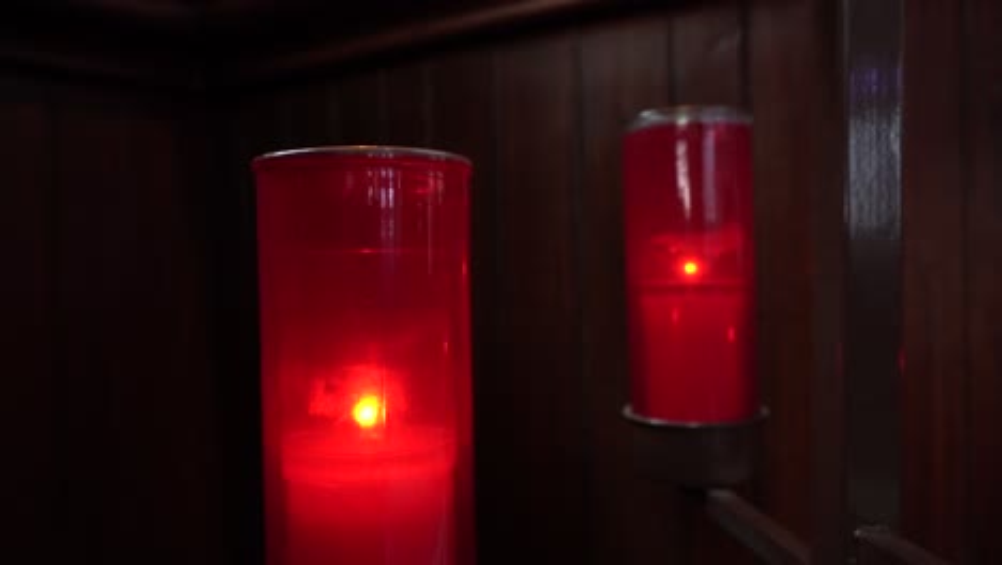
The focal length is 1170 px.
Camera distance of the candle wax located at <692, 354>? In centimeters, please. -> Close to 52.1 centimeters.
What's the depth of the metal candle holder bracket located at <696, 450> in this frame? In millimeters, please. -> That's 521 millimeters.
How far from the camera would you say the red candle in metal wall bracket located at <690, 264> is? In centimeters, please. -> That's 52.3 centimeters.
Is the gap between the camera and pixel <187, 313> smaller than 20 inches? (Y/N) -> N
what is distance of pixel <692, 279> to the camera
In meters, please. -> Maybe 0.522 meters.
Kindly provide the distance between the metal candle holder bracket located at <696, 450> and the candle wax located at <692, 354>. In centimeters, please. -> Around 4.3 centimeters.
